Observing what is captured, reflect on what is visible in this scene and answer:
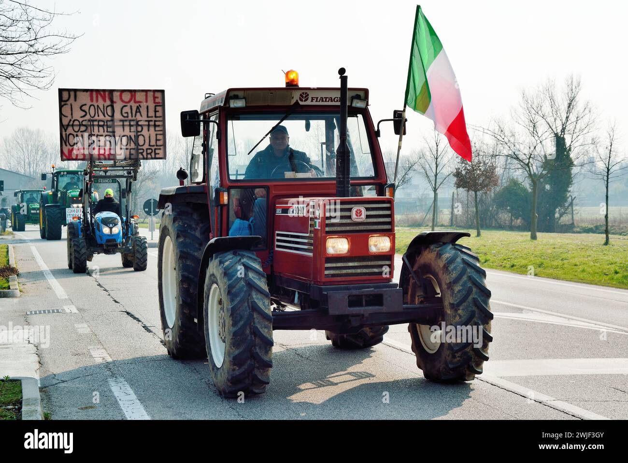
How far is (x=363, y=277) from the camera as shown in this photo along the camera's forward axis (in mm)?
6324

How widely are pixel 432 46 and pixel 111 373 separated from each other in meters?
5.12

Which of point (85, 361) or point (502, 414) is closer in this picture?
point (502, 414)

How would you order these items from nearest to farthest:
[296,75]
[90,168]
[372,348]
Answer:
[296,75], [372,348], [90,168]

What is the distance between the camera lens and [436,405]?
5918mm

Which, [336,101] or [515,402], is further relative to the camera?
[336,101]

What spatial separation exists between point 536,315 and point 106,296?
7723 mm

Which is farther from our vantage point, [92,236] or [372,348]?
[92,236]

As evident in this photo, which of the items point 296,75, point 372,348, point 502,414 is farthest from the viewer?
point 372,348

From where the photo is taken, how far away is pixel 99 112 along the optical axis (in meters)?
19.9

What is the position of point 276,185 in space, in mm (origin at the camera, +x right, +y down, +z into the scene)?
(-361, -441, 6969)

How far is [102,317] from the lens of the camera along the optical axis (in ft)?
36.8

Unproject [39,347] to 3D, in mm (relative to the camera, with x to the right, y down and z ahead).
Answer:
(-3293, 1390, 8781)

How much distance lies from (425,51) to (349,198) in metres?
3.13

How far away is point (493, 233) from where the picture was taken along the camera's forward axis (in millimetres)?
38750

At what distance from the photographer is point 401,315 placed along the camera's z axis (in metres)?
6.34

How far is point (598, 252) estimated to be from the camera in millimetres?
22859

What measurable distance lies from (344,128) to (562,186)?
4165 cm

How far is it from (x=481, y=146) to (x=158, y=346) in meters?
29.9

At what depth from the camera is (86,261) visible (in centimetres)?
1803

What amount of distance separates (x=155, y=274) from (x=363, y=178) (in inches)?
452

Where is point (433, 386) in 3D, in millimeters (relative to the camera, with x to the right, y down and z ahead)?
(1071, 1389, 6559)
